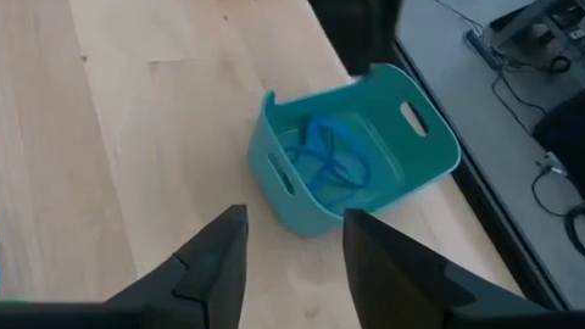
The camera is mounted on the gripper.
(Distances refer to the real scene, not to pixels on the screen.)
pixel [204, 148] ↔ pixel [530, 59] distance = 285.0 cm
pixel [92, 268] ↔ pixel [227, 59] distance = 20.3 cm
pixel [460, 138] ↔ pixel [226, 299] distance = 36.8 cm
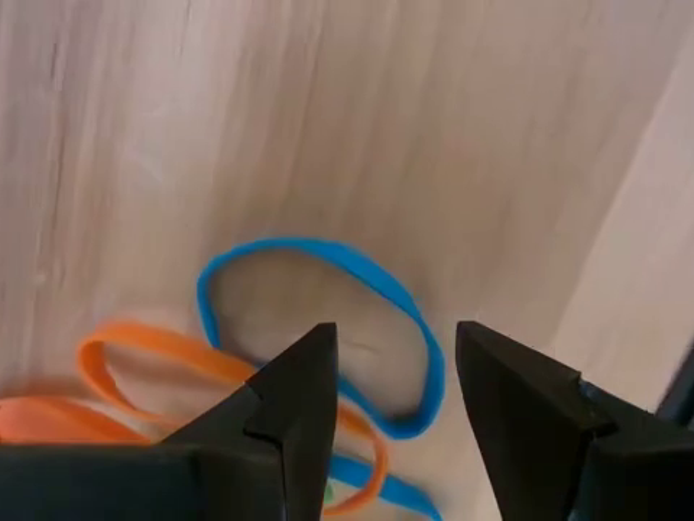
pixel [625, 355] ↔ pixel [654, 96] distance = 6.9 cm
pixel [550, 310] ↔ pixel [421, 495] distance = 6.6 cm
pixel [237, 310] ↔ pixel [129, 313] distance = 2.5 cm
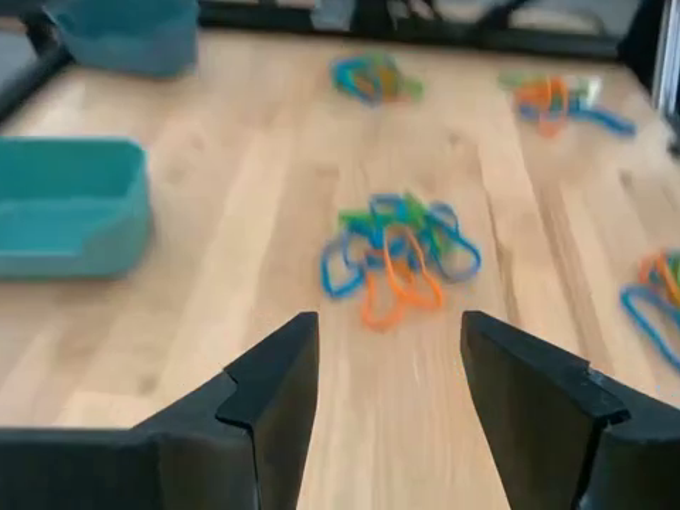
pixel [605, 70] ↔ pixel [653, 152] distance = 19.4 cm
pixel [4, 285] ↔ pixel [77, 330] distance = 7.6 cm
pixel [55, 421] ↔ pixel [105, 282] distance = 10.5 cm
